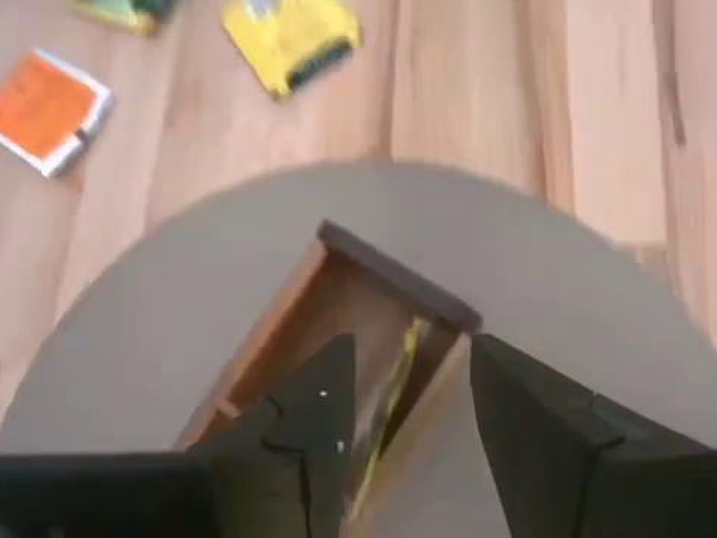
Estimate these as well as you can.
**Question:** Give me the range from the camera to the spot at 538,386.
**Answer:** ~7.7 cm

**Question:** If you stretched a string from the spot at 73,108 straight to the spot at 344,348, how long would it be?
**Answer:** ~29.4 cm

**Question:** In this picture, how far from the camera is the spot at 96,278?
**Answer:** ~27.3 cm

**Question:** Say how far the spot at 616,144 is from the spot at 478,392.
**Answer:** ~19.5 cm

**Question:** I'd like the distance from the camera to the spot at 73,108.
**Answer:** ~30.2 cm

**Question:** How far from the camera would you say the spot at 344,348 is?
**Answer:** ~9.5 cm

